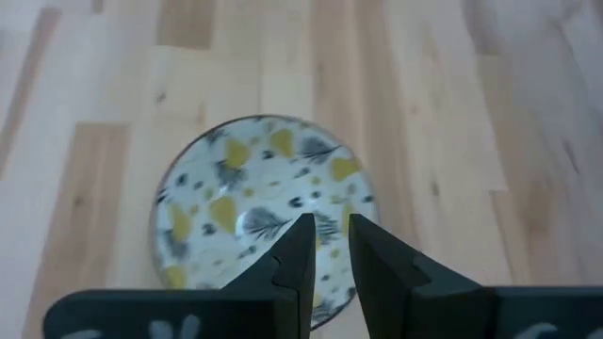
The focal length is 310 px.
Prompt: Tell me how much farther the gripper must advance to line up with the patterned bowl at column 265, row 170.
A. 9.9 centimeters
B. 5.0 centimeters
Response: A

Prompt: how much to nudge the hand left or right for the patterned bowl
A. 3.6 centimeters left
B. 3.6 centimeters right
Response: A

